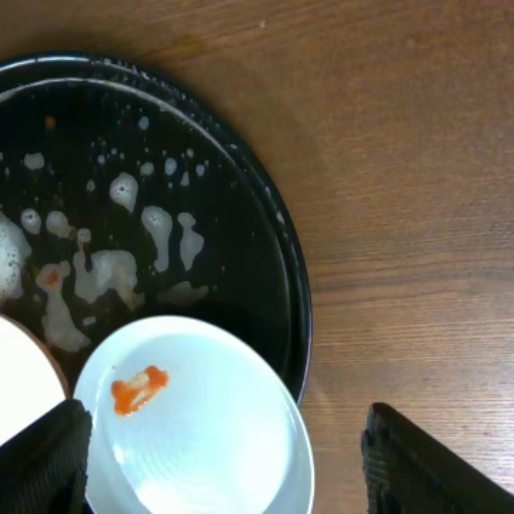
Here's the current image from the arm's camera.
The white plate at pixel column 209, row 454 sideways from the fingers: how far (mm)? left 11 mm
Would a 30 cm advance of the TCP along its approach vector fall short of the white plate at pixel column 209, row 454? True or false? false
